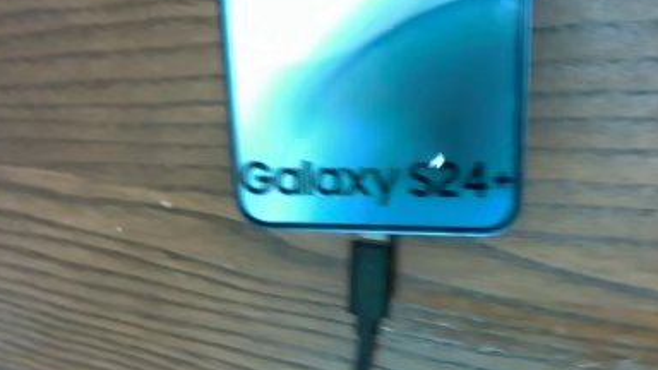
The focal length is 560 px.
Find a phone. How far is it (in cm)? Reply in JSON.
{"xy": [376, 5], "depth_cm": 13.0}
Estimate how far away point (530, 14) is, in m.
0.128
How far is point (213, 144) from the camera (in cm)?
15.9
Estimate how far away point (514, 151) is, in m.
0.134
